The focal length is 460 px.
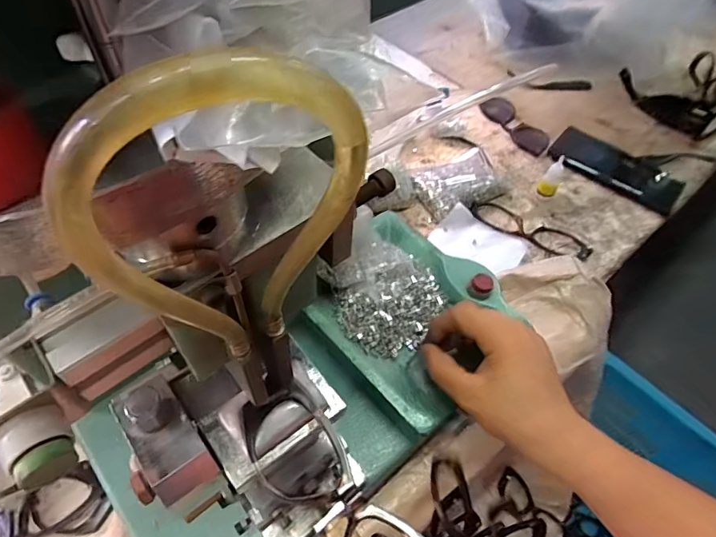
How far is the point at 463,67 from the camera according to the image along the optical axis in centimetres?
123.0

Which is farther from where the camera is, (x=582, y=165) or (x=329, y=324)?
(x=582, y=165)

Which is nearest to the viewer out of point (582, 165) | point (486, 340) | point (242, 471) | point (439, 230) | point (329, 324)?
point (242, 471)

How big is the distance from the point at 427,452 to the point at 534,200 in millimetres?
523

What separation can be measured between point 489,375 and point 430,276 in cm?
15.1

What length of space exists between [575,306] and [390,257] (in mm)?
266

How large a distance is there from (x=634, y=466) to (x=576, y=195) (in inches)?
25.68

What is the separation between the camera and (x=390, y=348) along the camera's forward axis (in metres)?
0.426

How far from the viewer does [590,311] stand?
0.593 metres

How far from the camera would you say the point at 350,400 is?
41.7cm

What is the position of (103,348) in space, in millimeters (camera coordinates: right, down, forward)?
(-96, 30, 168)

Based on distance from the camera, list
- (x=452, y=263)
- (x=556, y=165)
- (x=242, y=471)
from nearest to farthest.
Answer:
(x=242, y=471), (x=452, y=263), (x=556, y=165)

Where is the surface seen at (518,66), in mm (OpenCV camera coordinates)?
(383, -484, 1149)

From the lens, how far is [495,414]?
1.131 feet

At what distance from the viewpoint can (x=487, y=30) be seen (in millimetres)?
1156

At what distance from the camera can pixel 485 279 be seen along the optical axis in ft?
1.523

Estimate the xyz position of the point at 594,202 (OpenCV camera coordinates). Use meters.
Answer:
(0.449, -0.125, 0.912)

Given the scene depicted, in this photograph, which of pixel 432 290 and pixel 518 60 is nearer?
pixel 432 290

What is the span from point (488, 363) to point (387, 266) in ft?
0.487

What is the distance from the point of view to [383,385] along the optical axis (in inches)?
15.37

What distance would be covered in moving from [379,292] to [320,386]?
187mm

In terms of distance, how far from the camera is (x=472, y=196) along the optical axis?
700 mm

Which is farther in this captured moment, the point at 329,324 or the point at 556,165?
the point at 556,165
